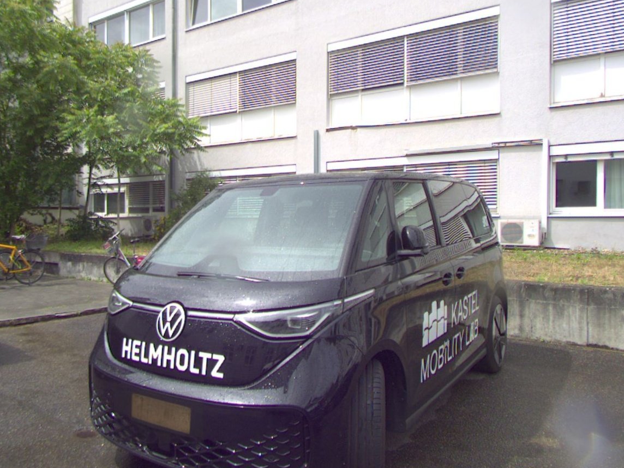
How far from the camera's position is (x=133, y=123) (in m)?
14.1

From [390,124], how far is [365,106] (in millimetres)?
939

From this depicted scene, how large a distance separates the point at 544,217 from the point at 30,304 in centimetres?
1026

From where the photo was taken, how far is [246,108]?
16.2 m

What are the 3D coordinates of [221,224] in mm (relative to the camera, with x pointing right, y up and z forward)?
(-740, 74, 4339)

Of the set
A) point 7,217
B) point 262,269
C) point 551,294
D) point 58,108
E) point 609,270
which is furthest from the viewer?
point 7,217

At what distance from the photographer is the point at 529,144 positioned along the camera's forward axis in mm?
12333

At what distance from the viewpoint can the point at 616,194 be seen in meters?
12.0

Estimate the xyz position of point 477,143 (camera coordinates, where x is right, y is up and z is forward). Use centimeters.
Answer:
(362, 195, 1280)

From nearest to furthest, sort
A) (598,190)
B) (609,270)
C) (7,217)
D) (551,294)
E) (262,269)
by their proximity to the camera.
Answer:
(262,269) < (551,294) < (609,270) < (598,190) < (7,217)

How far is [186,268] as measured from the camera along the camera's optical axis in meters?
3.53

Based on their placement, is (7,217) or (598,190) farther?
(7,217)

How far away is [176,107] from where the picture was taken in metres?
14.7

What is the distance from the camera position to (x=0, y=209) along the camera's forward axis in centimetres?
1380

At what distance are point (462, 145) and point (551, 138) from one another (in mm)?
1731

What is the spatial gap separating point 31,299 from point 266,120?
29.7 feet

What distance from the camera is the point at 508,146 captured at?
1252cm

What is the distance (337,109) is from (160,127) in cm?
479

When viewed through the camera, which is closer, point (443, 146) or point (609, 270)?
point (609, 270)

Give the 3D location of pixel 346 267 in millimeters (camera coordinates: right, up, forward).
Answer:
(180, -179, 3114)

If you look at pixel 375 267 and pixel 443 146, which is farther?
pixel 443 146

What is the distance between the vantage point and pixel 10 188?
14.8 metres

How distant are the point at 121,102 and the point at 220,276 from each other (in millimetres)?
11709
